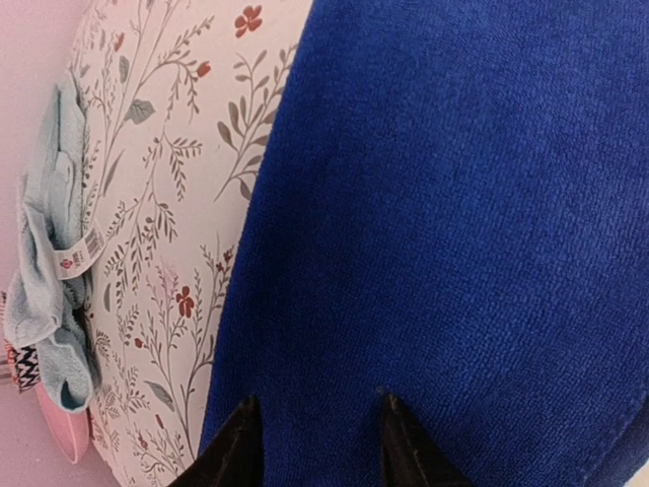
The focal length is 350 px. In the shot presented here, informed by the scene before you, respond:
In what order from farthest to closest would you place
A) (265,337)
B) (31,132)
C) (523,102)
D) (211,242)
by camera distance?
(31,132)
(211,242)
(265,337)
(523,102)

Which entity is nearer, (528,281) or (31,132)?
(528,281)

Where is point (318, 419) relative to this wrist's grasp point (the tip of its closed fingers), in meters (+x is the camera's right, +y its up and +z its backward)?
(-0.001, -0.008, -0.010)

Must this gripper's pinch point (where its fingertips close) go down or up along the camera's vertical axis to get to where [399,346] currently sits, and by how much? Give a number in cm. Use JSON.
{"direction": "up", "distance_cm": 2.3}

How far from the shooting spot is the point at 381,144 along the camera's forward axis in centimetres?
9.2

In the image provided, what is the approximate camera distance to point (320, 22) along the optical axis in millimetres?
102

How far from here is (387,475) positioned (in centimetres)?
8.2

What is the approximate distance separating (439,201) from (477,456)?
70 mm

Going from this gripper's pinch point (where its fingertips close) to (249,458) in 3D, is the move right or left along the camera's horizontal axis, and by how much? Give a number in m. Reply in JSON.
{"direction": "left", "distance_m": 0.019}

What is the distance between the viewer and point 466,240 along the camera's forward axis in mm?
79

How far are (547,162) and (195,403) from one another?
6.83 inches

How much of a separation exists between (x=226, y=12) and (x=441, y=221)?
0.134 m

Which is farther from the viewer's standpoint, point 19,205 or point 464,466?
point 19,205

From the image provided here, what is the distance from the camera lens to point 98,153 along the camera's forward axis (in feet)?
0.681

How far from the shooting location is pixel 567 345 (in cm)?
6.4

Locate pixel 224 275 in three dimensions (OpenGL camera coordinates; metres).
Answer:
(-0.038, -0.015, -0.133)

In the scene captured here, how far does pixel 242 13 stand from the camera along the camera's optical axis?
0.415ft

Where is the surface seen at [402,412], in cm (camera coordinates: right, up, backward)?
(2.1, -4.5, -8.1)

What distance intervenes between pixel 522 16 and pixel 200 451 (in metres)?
0.213

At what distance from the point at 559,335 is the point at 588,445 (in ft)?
0.107

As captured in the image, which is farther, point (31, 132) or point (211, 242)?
point (31, 132)

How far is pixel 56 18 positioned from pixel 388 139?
434mm

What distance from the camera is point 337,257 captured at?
100 mm

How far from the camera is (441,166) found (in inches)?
3.24

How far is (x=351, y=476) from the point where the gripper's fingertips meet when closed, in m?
0.028

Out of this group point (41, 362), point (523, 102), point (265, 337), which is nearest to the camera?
point (523, 102)

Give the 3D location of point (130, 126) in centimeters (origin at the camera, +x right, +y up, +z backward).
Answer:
(-11.5, 6.7, -17.9)
